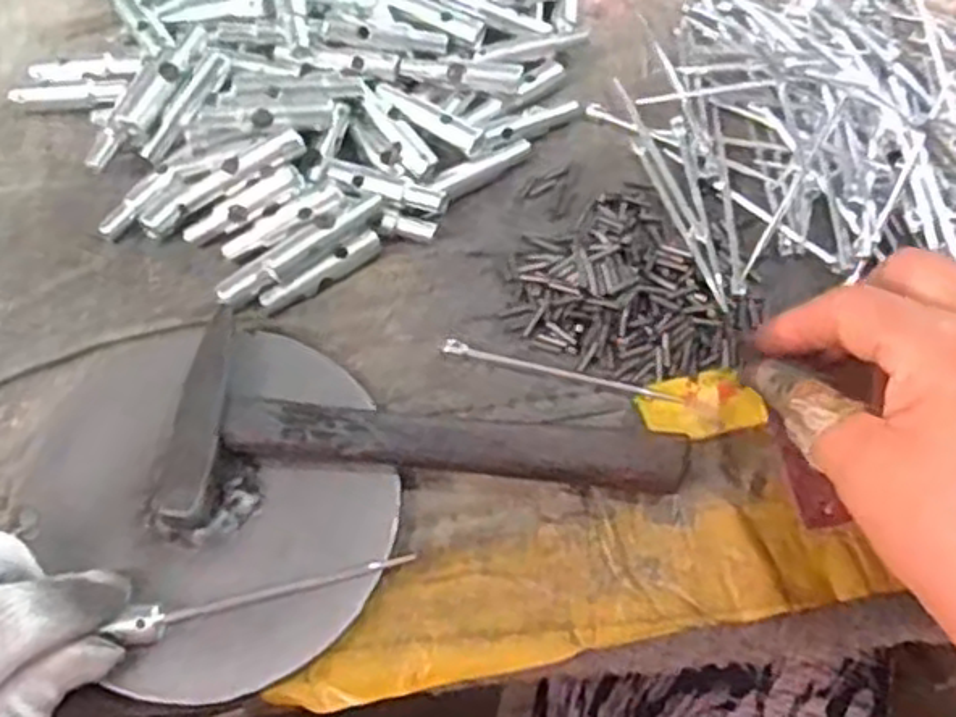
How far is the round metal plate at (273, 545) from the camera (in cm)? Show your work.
Opposite edges: (19, 519), (399, 519)
Actual size ≈ 13.0 cm
Size in the image = 399 − 19 = 380 px
Focal length ≈ 930 px
Distance = focal length × actual size ÷ size in the image = 930 × 13.0 ÷ 380 = 31.8 cm
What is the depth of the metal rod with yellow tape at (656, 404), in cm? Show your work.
Opposite edges: (446, 354), (753, 389)
Actual size ≈ 11.5 cm
Size in the image = √((753 − 446)² + (389 − 354)²) = 309 px
Distance = focal length × actual size ÷ size in the image = 930 × 11.5 ÷ 309 = 34.6 cm
